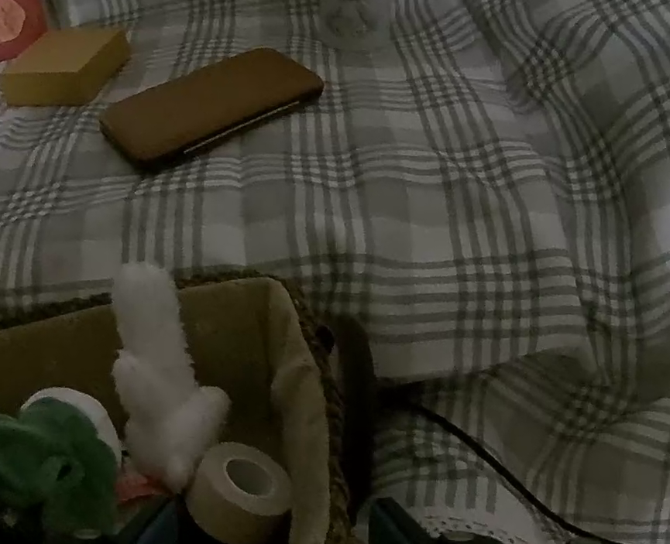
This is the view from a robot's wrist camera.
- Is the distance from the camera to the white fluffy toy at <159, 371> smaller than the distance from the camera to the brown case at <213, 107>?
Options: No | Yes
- Yes
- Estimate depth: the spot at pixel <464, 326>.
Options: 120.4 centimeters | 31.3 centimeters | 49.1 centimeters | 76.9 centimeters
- 31.3 centimeters
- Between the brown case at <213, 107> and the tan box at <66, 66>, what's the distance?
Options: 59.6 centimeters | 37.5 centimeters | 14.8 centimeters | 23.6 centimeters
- 14.8 centimeters
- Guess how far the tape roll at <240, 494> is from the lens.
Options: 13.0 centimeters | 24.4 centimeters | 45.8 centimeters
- 24.4 centimeters
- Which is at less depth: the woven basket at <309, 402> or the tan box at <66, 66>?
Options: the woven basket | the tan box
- the woven basket
